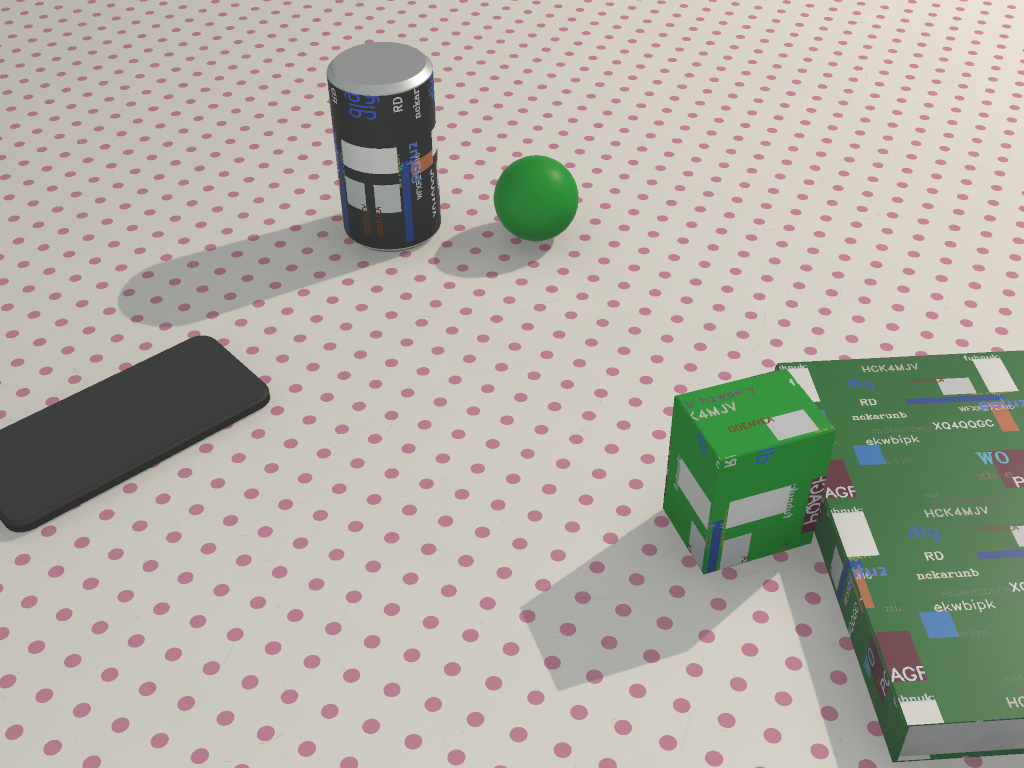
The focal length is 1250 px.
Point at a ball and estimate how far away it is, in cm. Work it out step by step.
Position in the image: (536, 198)
Endpoints: (536, 155), (536, 240)
Span in pixels = 240 - 155 = 85 px
Actual span ≈ 5.5 cm
Distance from the camera = focal length × actual span / span in pixels = 1250 × 5.5 / 85 = 80.9 cm
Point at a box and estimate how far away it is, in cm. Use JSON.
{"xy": [746, 469], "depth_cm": 58.1}
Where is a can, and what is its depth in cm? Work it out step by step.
Position in the image: (385, 145)
Endpoints: (378, 42), (389, 251)
Span in pixels = √((389 - 378)² + (251 - 42)²) = 209 px
Actual span ≈ 13.3 cm
Distance from the camera = focal length × actual span / span in pixels = 1250 × 13.3 / 209 = 79.5 cm
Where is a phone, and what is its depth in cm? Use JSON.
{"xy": [121, 429], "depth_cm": 69.4}
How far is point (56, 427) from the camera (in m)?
0.695
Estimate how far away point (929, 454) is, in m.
0.646
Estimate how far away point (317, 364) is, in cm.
74.8
